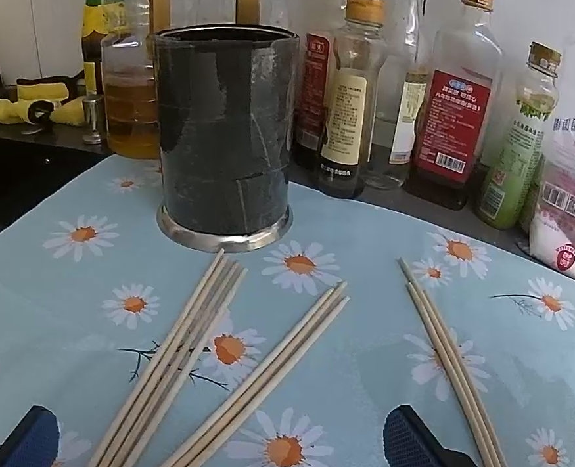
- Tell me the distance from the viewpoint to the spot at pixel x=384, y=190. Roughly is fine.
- I'd say 436 millimeters.
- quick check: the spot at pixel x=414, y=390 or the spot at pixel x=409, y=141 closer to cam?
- the spot at pixel x=414, y=390
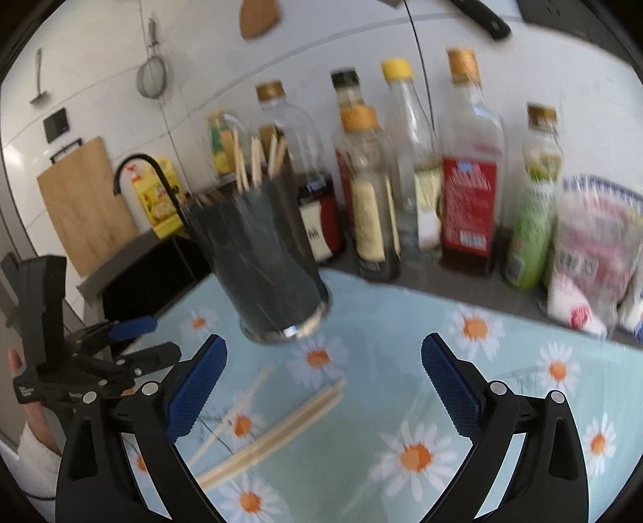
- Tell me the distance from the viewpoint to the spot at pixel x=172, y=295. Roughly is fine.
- I'd say 695 millimeters.
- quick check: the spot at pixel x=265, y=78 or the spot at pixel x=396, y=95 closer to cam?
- the spot at pixel x=396, y=95
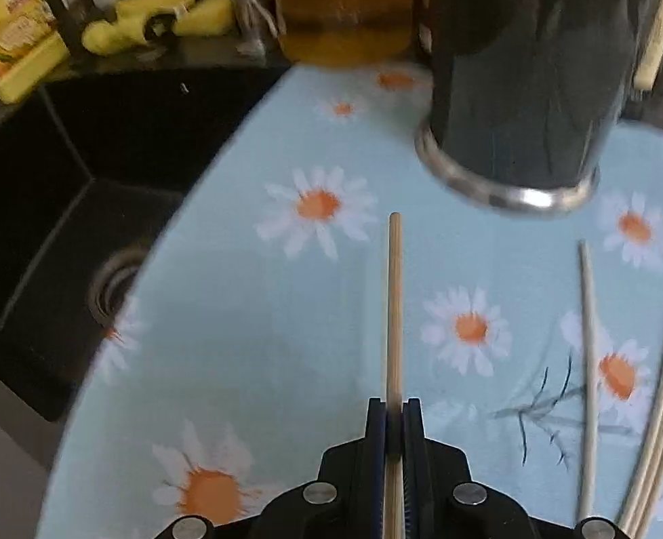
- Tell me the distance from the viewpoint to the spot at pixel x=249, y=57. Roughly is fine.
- I'd say 336 millimeters.
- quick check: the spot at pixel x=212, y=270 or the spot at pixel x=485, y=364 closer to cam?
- the spot at pixel x=485, y=364
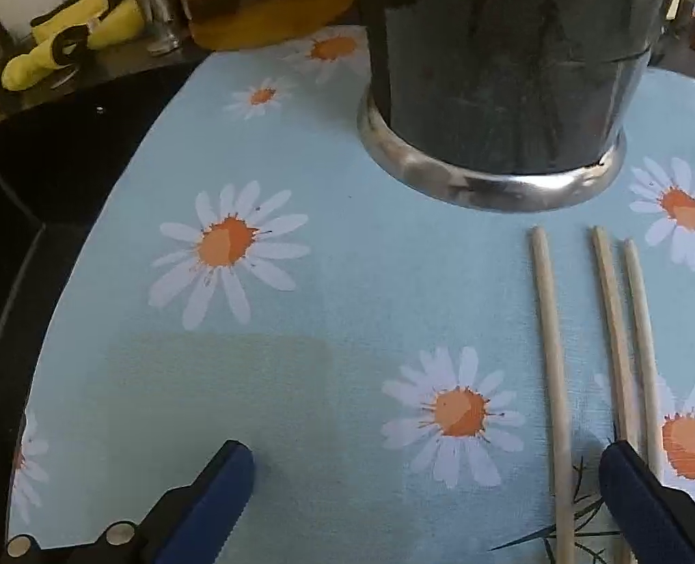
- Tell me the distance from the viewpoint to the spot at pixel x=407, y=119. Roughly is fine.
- I'd say 139 millimeters.
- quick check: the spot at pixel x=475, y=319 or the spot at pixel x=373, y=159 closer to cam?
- the spot at pixel x=475, y=319
